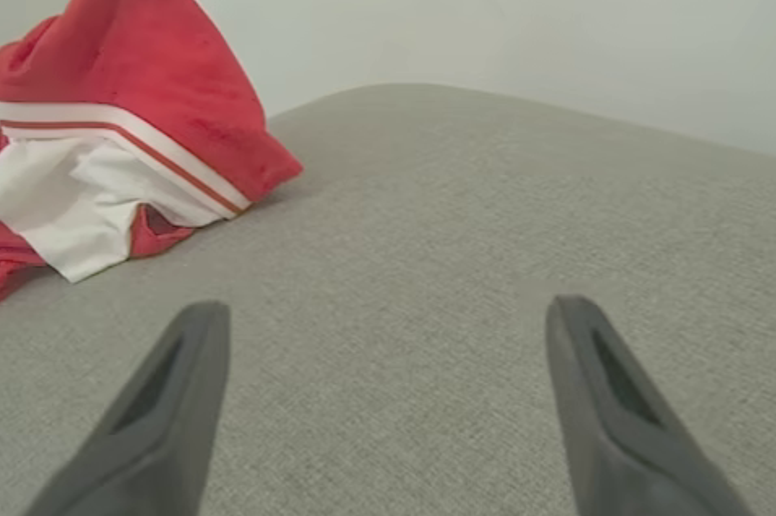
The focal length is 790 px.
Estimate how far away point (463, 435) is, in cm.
24.6
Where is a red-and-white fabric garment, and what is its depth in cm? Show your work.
Position in the image: (137, 156)
Endpoints: (4, 47), (143, 256)
Size in pixels = sqrt((143 - 4)**2 + (256 - 47)**2) = 251 px
Physical size ~ 12.9 cm
Depth = focal length * physical size / size in pixels = 790 * 12.9 / 251 = 40.6 cm
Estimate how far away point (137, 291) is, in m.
0.369
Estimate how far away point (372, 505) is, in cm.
23.1
